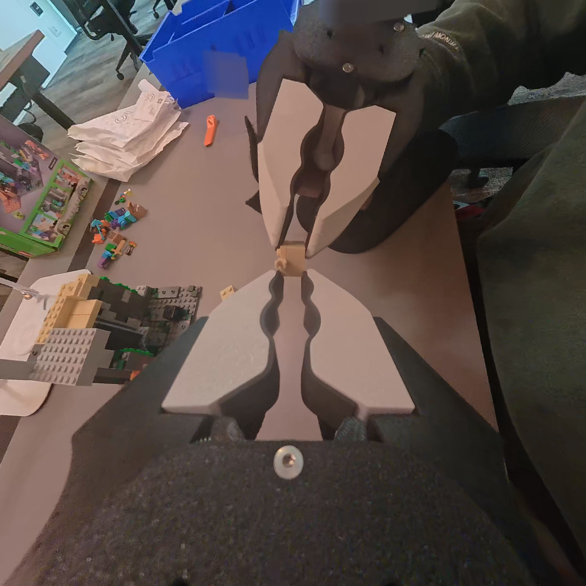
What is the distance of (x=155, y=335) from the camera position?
1.029 ft

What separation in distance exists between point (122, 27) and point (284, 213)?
3597mm

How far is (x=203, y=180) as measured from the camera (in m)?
0.42

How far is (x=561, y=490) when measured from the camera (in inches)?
5.82

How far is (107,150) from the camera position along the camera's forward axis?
0.50 meters

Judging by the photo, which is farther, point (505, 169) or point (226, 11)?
point (505, 169)

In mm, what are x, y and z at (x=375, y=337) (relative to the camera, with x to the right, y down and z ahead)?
(29, 15, 86)

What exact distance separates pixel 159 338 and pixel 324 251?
0.23m

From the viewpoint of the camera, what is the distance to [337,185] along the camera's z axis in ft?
0.41

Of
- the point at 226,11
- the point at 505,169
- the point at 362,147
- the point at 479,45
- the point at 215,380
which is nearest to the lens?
the point at 215,380

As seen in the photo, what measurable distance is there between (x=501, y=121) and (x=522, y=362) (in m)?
0.33

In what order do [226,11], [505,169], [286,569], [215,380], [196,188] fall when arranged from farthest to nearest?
[505,169] → [226,11] → [196,188] → [215,380] → [286,569]

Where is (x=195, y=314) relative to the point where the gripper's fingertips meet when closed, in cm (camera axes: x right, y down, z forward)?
(-12.3, 3.6, 17.0)

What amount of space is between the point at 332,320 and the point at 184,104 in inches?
25.97

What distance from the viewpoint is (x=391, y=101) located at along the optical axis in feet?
0.45

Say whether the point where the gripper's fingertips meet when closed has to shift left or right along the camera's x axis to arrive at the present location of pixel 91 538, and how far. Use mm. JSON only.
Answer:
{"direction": "left", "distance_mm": 31}

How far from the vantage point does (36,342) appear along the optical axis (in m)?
0.24

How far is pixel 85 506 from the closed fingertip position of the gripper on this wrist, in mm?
116

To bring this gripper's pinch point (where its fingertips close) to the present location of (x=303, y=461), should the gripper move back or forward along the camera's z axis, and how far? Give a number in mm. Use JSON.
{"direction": "back", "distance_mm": 94}

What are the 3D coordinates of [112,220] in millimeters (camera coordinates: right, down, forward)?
(-320, -128, 436)

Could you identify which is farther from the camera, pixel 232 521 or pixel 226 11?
pixel 226 11

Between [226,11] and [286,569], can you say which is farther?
[226,11]

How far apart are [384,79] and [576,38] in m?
0.22

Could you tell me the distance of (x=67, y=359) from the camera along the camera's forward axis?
0.21 m

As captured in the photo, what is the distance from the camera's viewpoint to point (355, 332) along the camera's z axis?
0.09 m

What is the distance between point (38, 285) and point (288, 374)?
20.23 inches

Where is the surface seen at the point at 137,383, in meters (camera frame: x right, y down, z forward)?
(-0.043, 0.025, 0.068)
